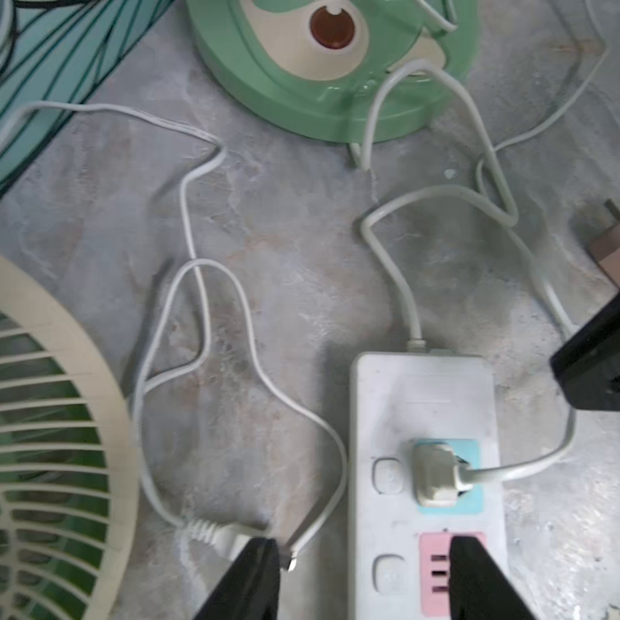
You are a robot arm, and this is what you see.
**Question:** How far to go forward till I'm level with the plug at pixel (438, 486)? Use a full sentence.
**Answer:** For the fingertips to be even with the plug at pixel (438, 486), the arm must advance 0.072 m.

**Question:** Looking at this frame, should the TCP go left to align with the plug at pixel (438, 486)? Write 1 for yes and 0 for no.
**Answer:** 0

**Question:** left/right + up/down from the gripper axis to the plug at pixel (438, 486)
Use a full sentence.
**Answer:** In the tool frame, pointing the fingers straight at the plug at pixel (438, 486) calls for a shift of 0.037 m right and 0.054 m down.

